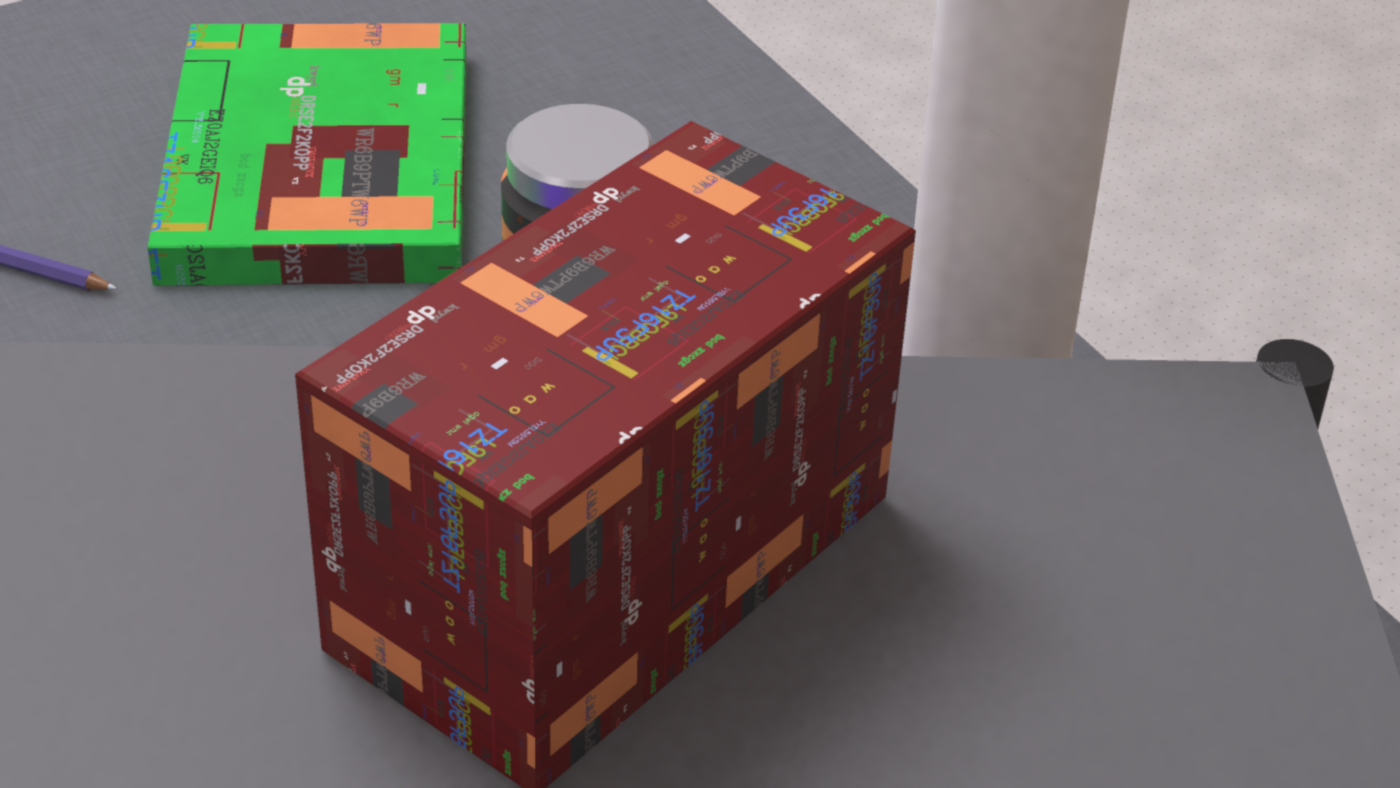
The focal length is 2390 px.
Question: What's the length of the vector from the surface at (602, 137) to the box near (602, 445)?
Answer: roughly 19.0 in

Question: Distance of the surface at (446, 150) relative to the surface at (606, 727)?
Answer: roughly 25.5 in

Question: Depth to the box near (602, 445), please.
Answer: roughly 17.6 in

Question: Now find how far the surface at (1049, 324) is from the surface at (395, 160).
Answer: roughly 19.0 in

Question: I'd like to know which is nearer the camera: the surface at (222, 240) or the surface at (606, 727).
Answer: the surface at (606, 727)

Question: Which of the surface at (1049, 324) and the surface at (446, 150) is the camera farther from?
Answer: the surface at (446, 150)

